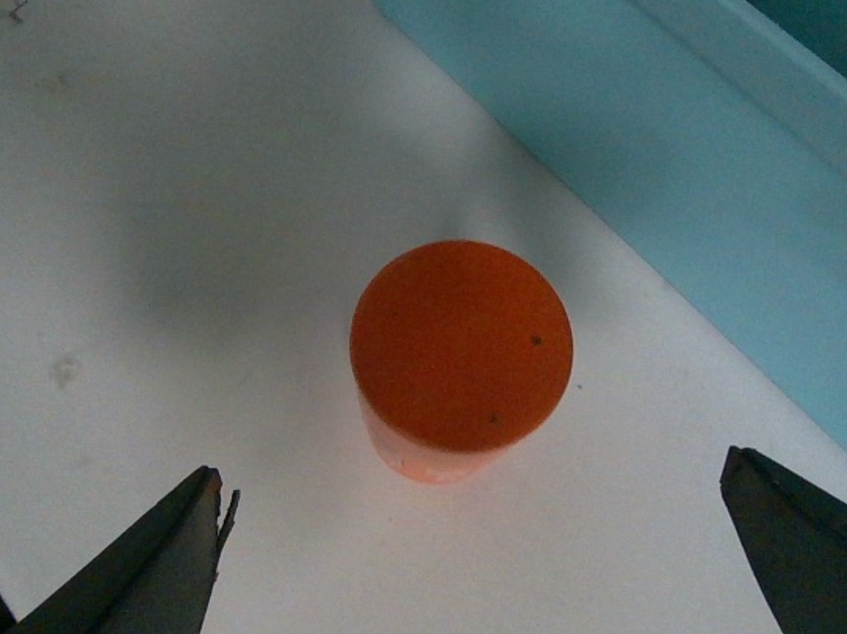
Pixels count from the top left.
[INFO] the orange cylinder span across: 5 centimeters.
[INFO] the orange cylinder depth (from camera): 13 centimeters.
